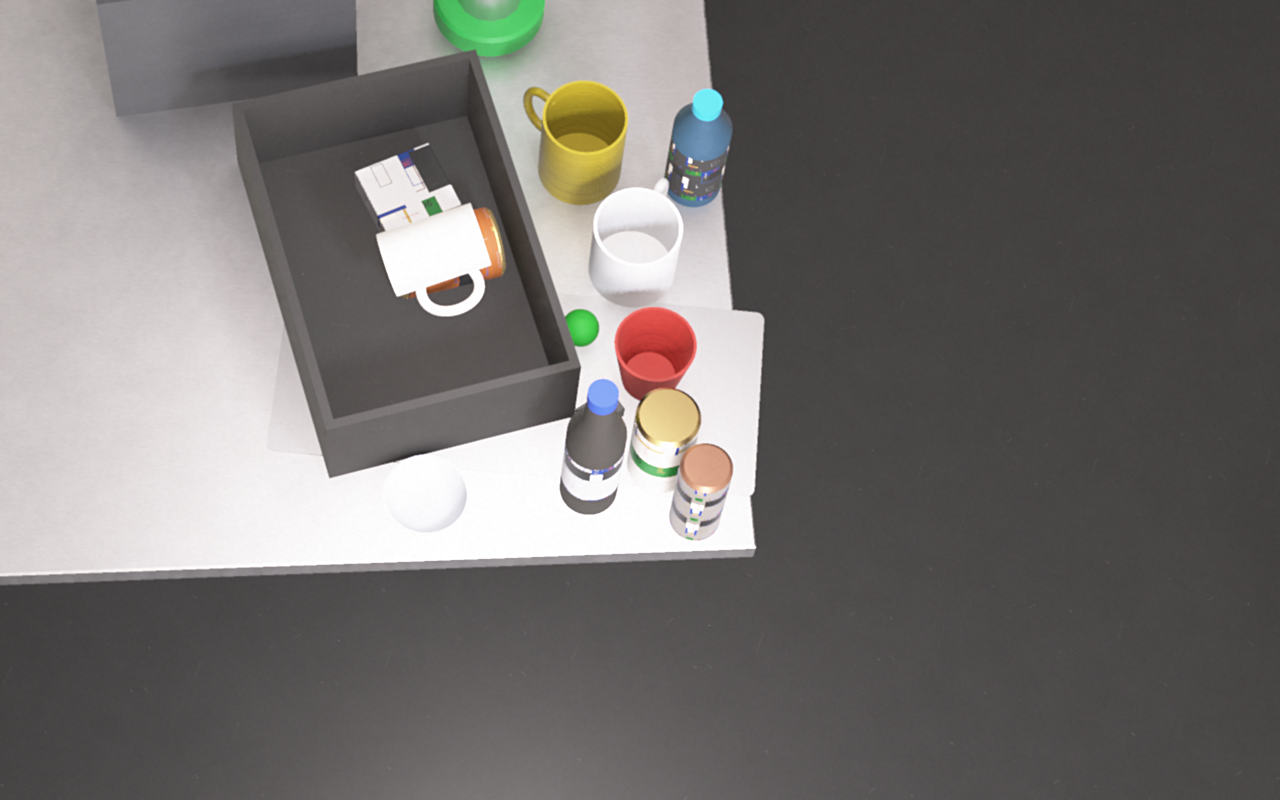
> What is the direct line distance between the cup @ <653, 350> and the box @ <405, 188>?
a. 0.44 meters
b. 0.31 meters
b
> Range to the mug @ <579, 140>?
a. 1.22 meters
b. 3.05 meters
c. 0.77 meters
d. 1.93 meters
b
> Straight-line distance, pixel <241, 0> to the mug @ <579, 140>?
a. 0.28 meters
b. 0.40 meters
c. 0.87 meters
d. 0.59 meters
b
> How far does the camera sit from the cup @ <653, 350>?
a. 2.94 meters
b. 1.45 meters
a
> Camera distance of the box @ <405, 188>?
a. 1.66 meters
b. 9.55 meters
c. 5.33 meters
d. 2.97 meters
d
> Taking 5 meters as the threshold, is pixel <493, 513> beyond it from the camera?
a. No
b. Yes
a
